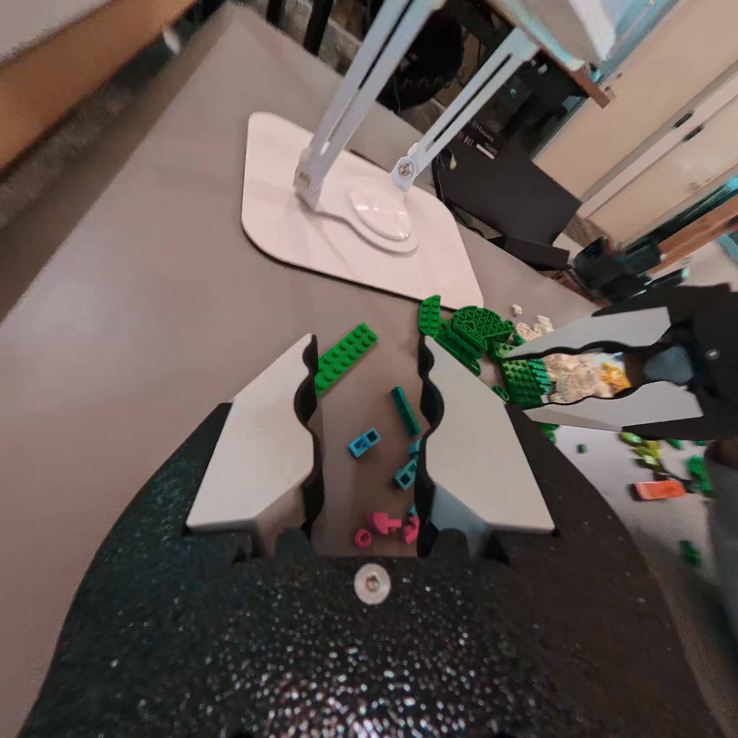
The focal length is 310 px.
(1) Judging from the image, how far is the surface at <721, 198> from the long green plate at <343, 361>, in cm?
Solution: about 598.0 centimetres
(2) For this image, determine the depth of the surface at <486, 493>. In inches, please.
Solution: about 2.7 inches
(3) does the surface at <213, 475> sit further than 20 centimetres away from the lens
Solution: no
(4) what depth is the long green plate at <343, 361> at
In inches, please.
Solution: about 7.4 inches
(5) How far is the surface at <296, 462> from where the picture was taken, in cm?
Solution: about 7.4 centimetres
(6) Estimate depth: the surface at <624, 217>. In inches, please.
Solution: about 161.3 inches
